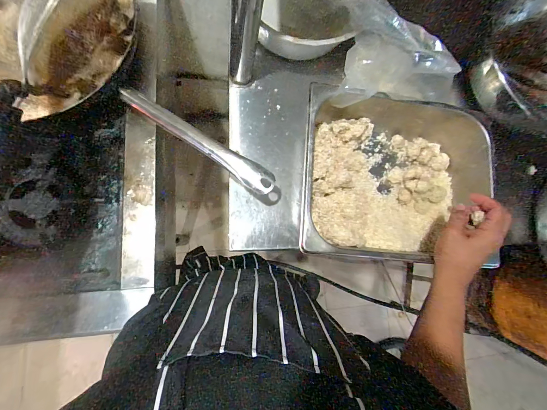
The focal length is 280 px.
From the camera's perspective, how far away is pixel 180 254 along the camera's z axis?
0.47 meters

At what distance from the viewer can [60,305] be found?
0.44m

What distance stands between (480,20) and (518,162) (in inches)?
13.05

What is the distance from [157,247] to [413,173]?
0.48 metres

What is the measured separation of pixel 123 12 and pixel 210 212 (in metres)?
0.36

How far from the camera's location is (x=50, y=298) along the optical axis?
44.0 centimetres

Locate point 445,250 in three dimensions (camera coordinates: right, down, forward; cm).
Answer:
(23.6, 6.3, 38.7)

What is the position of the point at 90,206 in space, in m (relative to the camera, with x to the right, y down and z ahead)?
(-0.303, 0.003, 0.467)

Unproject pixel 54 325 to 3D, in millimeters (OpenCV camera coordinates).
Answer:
(-336, 185, 432)

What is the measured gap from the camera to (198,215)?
48.5 centimetres

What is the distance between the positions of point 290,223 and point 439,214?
0.895 feet

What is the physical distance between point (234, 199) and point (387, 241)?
0.27 metres

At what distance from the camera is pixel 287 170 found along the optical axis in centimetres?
50.9

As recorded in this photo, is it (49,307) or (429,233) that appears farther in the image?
(429,233)

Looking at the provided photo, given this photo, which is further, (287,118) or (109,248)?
(287,118)

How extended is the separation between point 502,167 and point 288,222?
57.1 centimetres

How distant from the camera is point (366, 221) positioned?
0.48 meters

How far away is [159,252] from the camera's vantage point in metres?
0.48

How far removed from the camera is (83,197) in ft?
1.53

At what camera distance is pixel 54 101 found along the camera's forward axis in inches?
16.71
